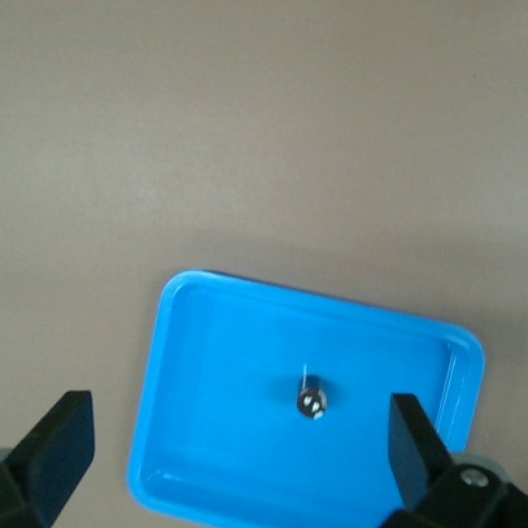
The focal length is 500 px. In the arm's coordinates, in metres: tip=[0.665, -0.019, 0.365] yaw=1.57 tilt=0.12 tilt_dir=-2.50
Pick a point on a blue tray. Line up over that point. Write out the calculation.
Blue tray: at (226, 456)
Where the gripper would land: (288, 295)
Offset right in the picture ≈ -0.074 m
Offset up in the picture ≈ -0.181 m
Picture right, in the arm's axes = (cos(yaw), sin(yaw)) = (cos(1.57), sin(1.57)) = (0.001, 1.000)
Picture up, in the arm's axes = (-sin(yaw), cos(yaw)) = (-1.000, 0.001)
Move = offset right × picture right + offset up × picture up = -0.074 × (0.001, 1.000) + (-0.181) × (-1.000, 0.001) = (0.181, -0.074) m
Goal = tip + move = (0.665, -0.019) + (0.181, -0.074) = (0.846, -0.093) m
Distance to move = √(0.181² + (-0.074)²) = 0.196 m
Lined up already (within 0.02 m)? 0.196 ≥ 0.02, so no
